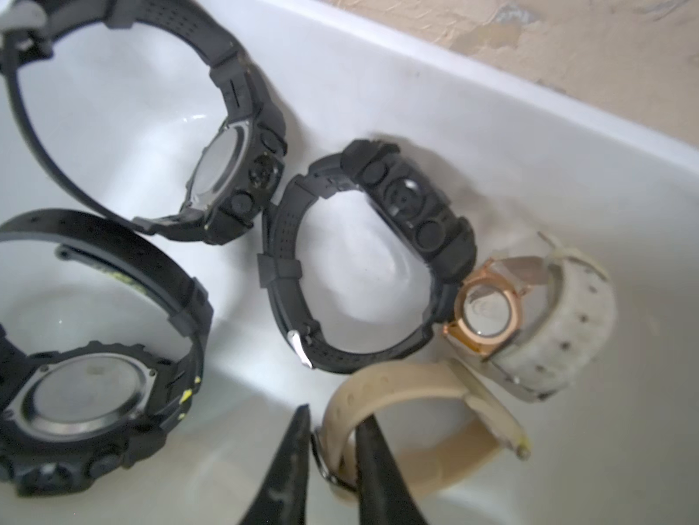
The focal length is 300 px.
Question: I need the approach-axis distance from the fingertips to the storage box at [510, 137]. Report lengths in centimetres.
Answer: Roughly 3.0 centimetres.

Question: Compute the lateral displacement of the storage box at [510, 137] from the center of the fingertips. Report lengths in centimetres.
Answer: 5.1 centimetres right.

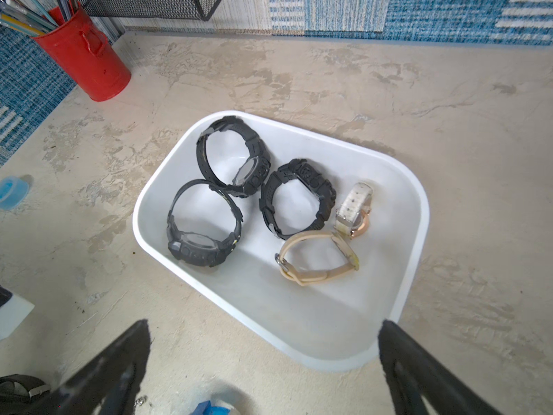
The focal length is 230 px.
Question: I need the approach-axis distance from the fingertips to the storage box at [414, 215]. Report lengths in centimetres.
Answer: Roughly 9.8 centimetres.

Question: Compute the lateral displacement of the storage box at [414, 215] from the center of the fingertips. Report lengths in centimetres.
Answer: 11.6 centimetres right.

